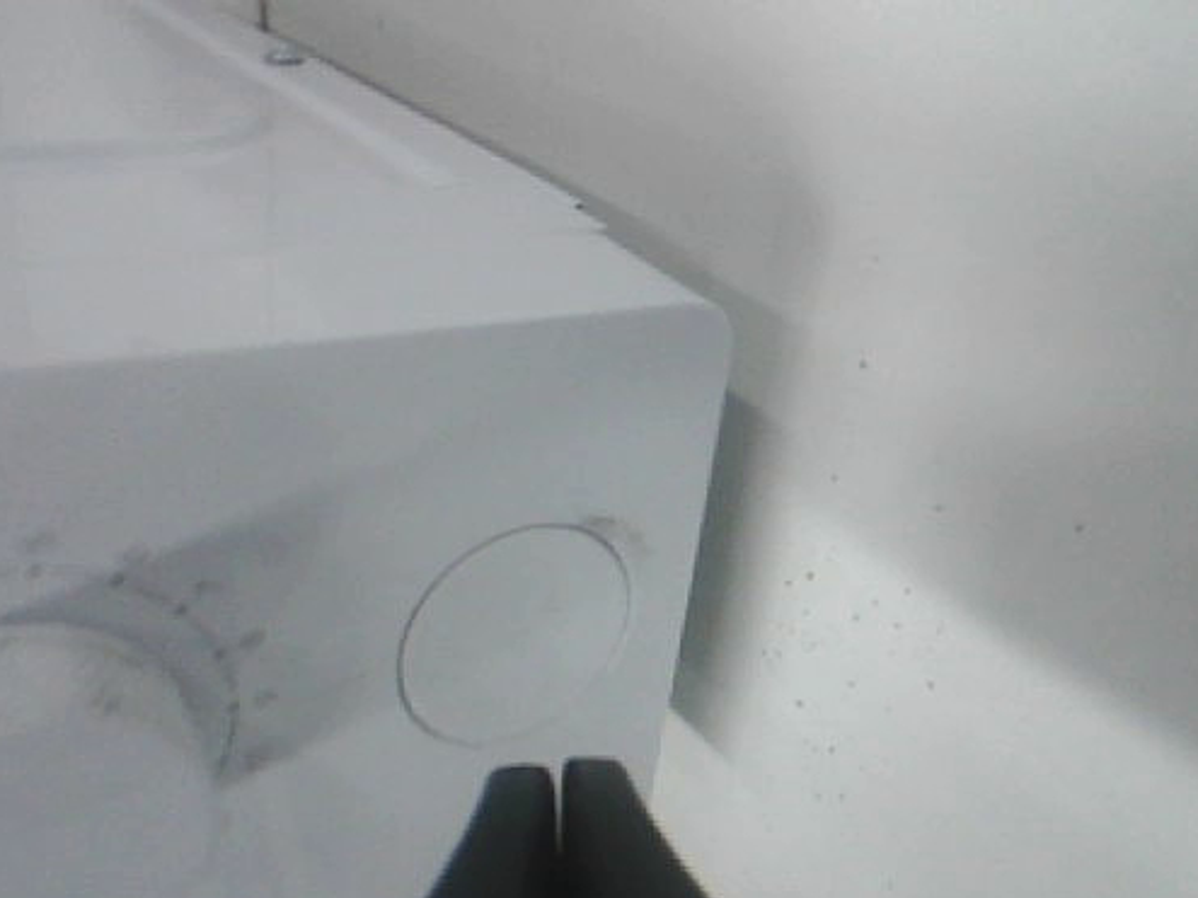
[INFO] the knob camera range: 12 centimeters.
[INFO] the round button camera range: 16 centimeters.
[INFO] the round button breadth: 3 centimeters.
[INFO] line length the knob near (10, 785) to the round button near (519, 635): 7 centimeters.
